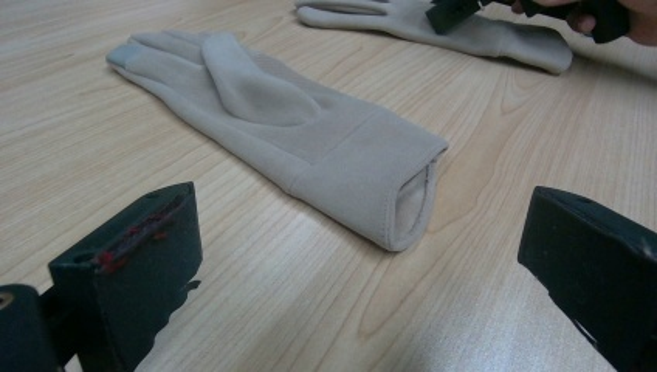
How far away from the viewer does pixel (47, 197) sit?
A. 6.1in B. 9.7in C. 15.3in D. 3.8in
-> A
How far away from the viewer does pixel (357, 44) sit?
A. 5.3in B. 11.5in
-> B
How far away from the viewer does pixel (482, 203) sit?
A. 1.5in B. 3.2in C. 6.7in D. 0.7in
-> C
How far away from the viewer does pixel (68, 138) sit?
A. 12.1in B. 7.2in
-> B
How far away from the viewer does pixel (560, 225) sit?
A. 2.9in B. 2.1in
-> A
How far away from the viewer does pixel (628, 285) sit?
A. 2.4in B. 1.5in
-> A
